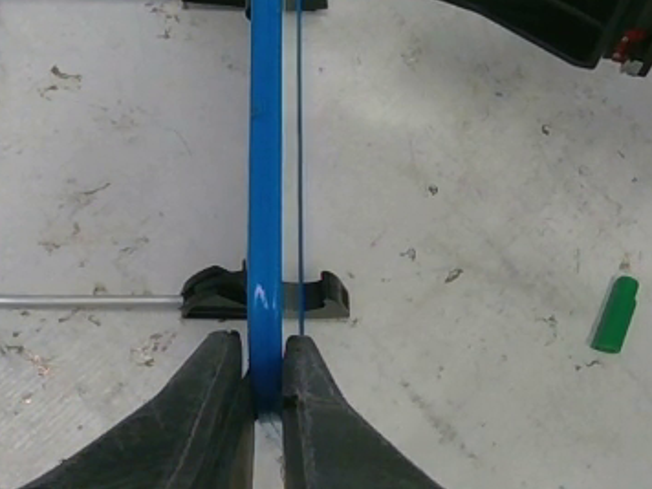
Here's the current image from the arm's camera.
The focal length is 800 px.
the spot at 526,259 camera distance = 401 millimetres.
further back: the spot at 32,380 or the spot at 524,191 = The spot at 524,191.
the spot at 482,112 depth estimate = 422 millimetres.
